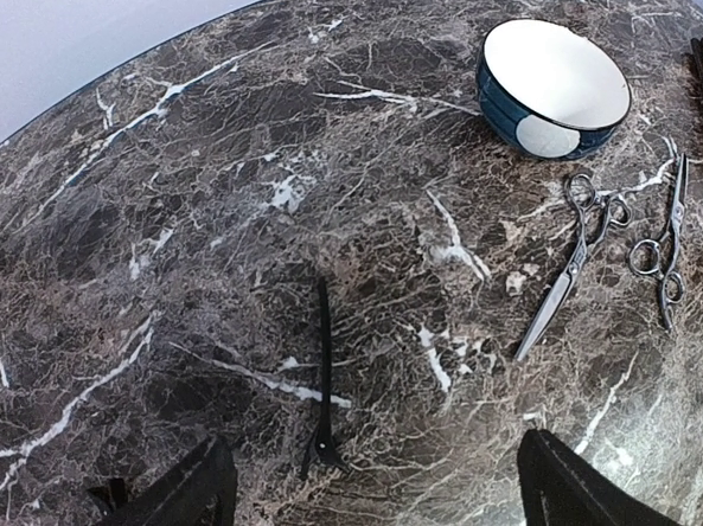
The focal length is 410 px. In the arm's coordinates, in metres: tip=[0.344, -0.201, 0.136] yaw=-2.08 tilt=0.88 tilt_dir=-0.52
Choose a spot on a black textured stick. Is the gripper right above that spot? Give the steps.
Black textured stick: at (320, 448)
Where the gripper would land: (373, 443)
Offset right in the picture ~ -0.028 m
Offset up in the picture ~ -0.003 m
Picture right, in the arm's axes = (cos(yaw), sin(yaw)) = (cos(-2.08), sin(-2.08)) = (-0.487, -0.873)
Picture up, in the arm's axes = (-sin(yaw), cos(yaw)) = (0.873, -0.487)
Move = offset right * picture right + offset up * picture up = -0.028 * (-0.487, -0.873) + (-0.003) * (0.873, -0.487) = (0.011, 0.026) m
New position = tip + move = (0.344, -0.201) + (0.011, 0.026) = (0.355, -0.175) m
Distance to move = sqrt(0.011**2 + 0.026**2) = 0.028 m
Lined up (within 0.02 m)? 0.028 >= 0.02, so no
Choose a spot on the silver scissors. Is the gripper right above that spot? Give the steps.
Silver scissors: at (670, 280)
Where the gripper would land: (373, 443)
Offset right in the picture ~ 0.218 m
Offset up in the picture ~ 0.087 m
Picture right, in the arm's axes = (cos(yaw), sin(yaw)) = (cos(-2.08), sin(-2.08)) = (-0.487, -0.873)
Picture up, in the arm's axes = (-sin(yaw), cos(yaw)) = (0.873, -0.487)
Move = offset right * picture right + offset up * picture up = 0.218 * (-0.487, -0.873) + 0.087 * (0.873, -0.487) = (-0.030, -0.233) m
New position = tip + move = (0.344, -0.201) + (-0.030, -0.233) = (0.314, -0.434) m
Distance to move = sqrt((-0.030)**2 + (-0.233)**2) = 0.235 m
Lined up (within 0.02 m)? 0.235 >= 0.02, so no
